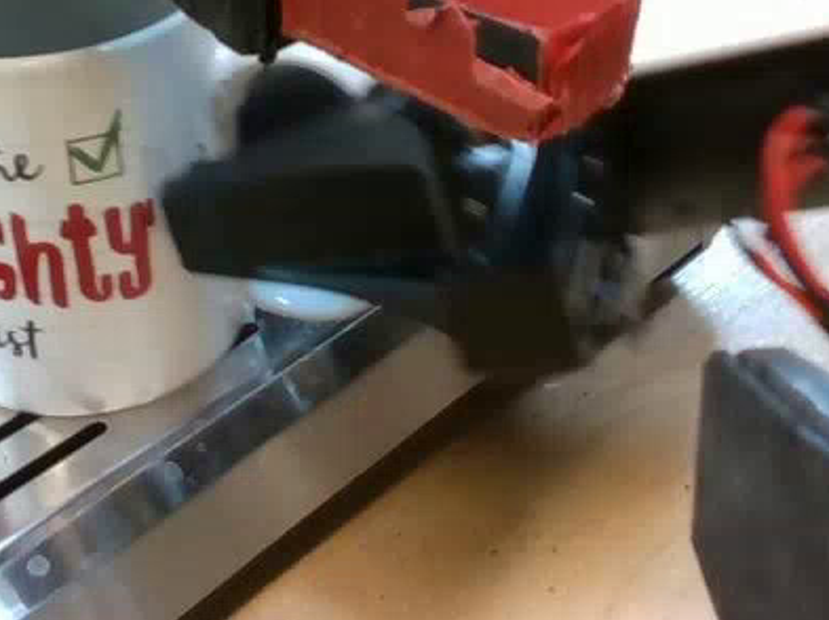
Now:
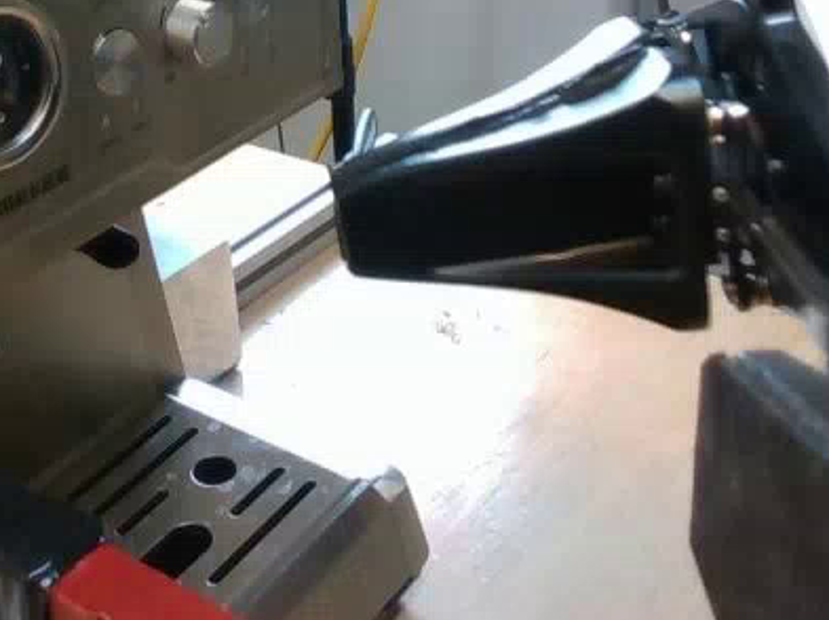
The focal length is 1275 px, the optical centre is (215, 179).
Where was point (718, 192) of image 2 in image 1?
out of view
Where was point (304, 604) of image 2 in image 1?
hidden
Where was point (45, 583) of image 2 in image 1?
out of view
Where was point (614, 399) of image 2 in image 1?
out of view
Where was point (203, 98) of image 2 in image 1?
out of view
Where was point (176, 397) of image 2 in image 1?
hidden
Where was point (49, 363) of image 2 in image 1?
out of view
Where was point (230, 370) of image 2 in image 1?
hidden
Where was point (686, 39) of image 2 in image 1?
out of view
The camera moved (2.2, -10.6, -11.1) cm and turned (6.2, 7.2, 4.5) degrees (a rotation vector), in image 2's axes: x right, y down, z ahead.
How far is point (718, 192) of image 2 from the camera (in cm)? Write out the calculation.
In image 1: out of view, so can't triangulate
Depth ≈ 24.4 cm
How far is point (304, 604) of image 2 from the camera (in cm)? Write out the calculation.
In image 1: hidden, so can't triangulate
Depth ≈ 47.5 cm
